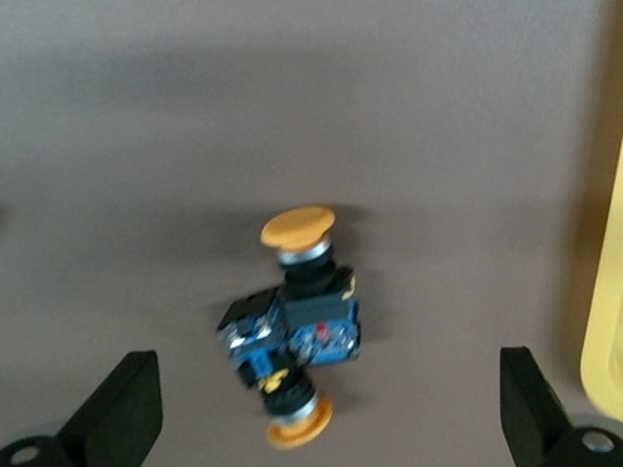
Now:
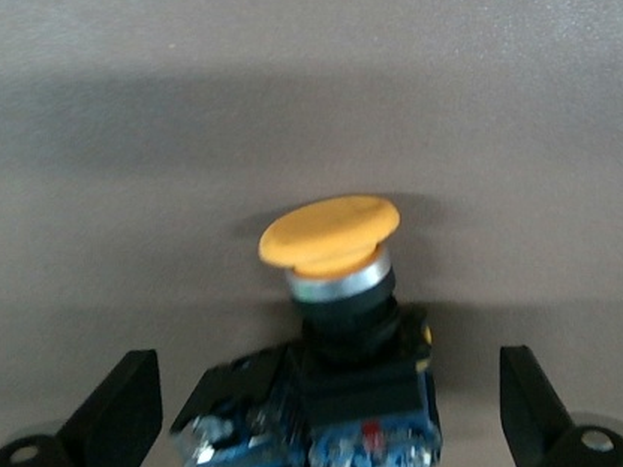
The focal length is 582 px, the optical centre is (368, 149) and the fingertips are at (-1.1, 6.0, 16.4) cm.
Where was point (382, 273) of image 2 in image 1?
[326, 247]
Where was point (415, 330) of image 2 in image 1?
[345, 278]
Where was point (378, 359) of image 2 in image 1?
[324, 292]
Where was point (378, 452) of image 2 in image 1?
[325, 340]
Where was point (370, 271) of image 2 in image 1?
[319, 247]
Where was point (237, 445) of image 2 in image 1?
[251, 337]
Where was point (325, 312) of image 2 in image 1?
[296, 268]
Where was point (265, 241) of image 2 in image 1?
[264, 233]
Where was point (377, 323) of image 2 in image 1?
[323, 274]
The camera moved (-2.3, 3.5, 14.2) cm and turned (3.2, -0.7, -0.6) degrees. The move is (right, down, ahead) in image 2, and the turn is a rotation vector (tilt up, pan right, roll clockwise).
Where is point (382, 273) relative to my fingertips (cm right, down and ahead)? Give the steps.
Same point in image 1: (326, 247)
Lens distortion: small
Without the rotation = (326, 247) rotated by (-3.2, 0.7, 0.6) degrees = (332, 280)
Shift in x = 332 - 382 = -50 px
Pixels from centre = 332 - 368 = -36 px
Depth = (focal length * move right - pixels from centre * move ahead) / shift = (582 * (-2.3) - (-36) * 14.2) / (-50) = (-1338.6 - (-511.2)) / (-50) = -827.4 / (-50) = 16.5 cm
Right of the camera = (x - centre x) * depth / focal length = (382 - 368) * 16.5 / 582 = 0.4 cm
Down from the camera = (y - centre y) * depth / focal length = (273 - 149) * 16.5 / 582 = 3.5 cm
Offset = (right, down, depth) - fingertips = (0.4, 3.5, 16.5) - (-1.1, 6.0, 16.4) = (1.5, -2.5, 0.1) cm
Between the fingers? no
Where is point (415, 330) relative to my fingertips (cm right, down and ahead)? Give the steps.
Same point in image 1: (345, 278)
Lens distortion: small
Without the rotation = (345, 278) rotated by (-3.2, 0.7, 0.6) degrees = (350, 312)
Shift in x = 350 - 415 = -65 px
Pixels from centre = 350 - 368 = -18 px
Depth = (focal length * move right - pixels from centre * move ahead) / shift = (582 * (-2.3) - (-18) * 14.2) / (-65) = (-1338.6 - (-255.6)) / (-65) = -1083 / (-65) = 16.7 cm
Right of the camera = (x - centre x) * depth / focal length = (415 - 368) * 16.7 / 582 = 1.3 cm
Down from the camera = (y - centre y) * depth / focal length = (330 - 149) * 16.7 / 582 = 5.2 cm
Offset = (right, down, depth) - fingertips = (1.3, 5.2, 16.7) - (-1.1, 6.0, 16.4) = (2.4, -0.8, 0.3) cm
Between the fingers? maybe
